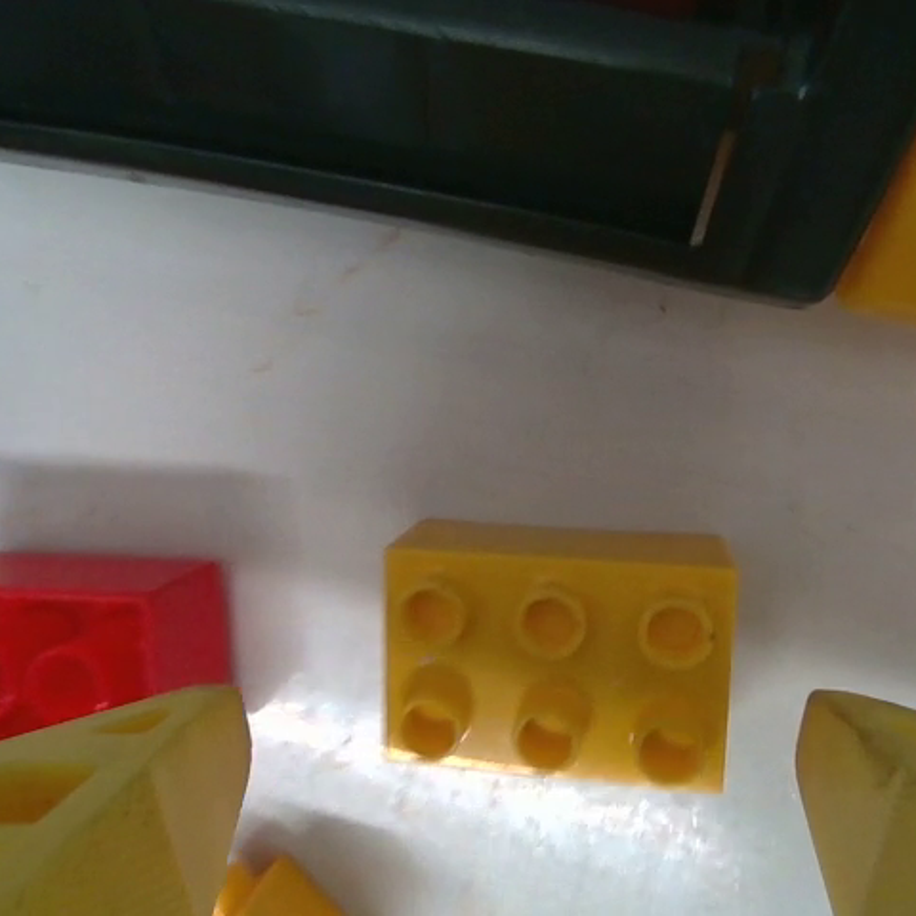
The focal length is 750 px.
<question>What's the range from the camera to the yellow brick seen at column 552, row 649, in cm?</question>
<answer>10.0 cm.</answer>
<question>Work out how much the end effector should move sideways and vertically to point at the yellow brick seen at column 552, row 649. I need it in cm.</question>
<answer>Right 0.4 cm; up 0.4 cm.</answer>
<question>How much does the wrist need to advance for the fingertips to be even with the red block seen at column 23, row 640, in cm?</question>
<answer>1.9 cm.</answer>
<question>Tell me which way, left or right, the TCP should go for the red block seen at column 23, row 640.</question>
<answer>Left.</answer>
